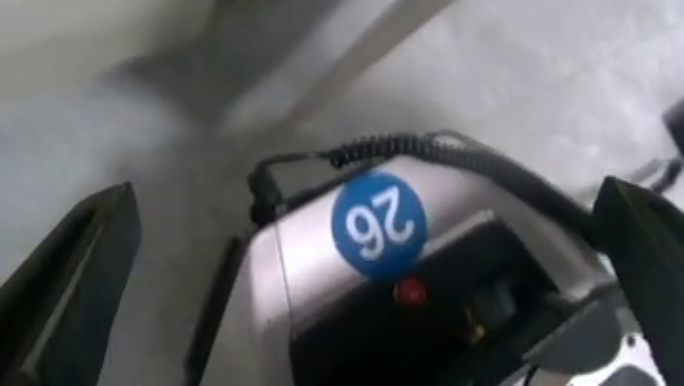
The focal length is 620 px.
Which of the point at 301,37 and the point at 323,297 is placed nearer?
the point at 323,297

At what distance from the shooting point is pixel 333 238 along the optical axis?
0.526m

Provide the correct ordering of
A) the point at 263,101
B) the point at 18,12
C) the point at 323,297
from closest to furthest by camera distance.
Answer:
the point at 18,12
the point at 323,297
the point at 263,101

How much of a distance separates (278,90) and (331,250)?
308 millimetres

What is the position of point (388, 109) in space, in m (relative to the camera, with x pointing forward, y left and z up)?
(0.835, -0.061, 0.111)

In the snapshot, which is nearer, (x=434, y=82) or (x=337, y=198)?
(x=337, y=198)

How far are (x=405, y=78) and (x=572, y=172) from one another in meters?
0.315

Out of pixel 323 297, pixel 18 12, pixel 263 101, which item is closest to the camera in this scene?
pixel 18 12

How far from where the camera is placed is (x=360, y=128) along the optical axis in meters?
0.818

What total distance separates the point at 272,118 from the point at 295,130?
0.031 metres

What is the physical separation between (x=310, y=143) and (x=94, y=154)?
257mm

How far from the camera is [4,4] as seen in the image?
35.7cm

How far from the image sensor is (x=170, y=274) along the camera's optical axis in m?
0.674

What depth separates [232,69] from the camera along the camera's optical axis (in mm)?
751

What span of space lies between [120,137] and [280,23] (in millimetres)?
242

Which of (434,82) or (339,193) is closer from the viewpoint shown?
(339,193)

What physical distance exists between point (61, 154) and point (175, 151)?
0.122 metres

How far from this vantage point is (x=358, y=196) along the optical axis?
21.19 inches

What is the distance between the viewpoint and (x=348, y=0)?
0.813 m

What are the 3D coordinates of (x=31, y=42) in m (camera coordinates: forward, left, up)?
(0.433, 0.220, 0.106)

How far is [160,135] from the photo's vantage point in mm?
706

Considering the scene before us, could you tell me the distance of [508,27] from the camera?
0.907 m

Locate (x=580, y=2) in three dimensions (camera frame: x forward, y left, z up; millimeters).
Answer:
(965, -363, 290)
